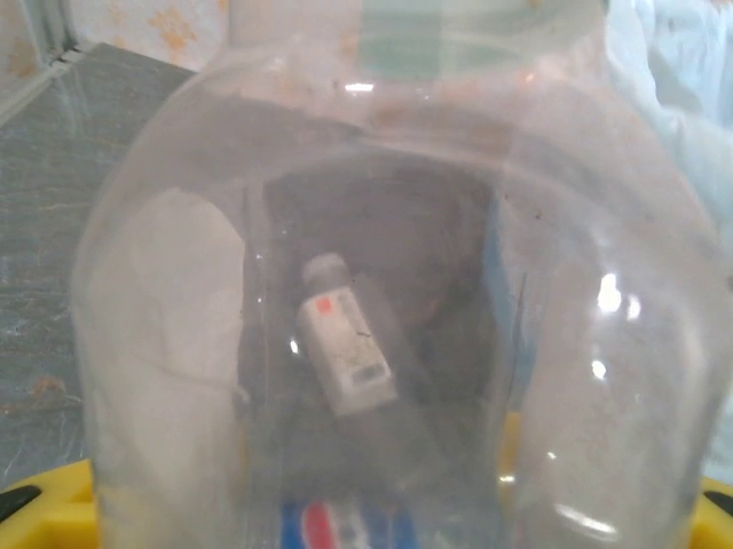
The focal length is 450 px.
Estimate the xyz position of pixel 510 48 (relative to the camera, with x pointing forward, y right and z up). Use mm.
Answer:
(257, 86, 131)

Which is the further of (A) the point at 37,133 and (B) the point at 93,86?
(B) the point at 93,86

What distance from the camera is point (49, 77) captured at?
1.677ft

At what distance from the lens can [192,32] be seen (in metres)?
0.556

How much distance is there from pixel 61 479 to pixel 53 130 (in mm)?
501

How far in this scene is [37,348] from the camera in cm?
32.2

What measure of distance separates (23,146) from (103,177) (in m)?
0.081

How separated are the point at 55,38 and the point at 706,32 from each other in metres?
0.675

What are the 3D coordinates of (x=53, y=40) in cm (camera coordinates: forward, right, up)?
(55.8, -38.4, 29.4)

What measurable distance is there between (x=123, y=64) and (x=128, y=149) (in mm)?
159

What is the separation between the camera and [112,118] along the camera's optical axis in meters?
0.485

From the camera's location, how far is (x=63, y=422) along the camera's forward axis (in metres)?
0.298

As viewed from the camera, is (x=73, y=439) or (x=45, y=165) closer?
(x=73, y=439)

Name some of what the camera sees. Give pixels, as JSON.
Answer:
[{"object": "clear blue-labelled bottle", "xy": [378, 229]}]

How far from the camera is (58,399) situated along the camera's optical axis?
0.305 meters

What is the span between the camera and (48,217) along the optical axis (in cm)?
38.9

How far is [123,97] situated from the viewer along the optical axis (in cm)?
51.0

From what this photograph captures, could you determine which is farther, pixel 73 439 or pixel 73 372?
pixel 73 372
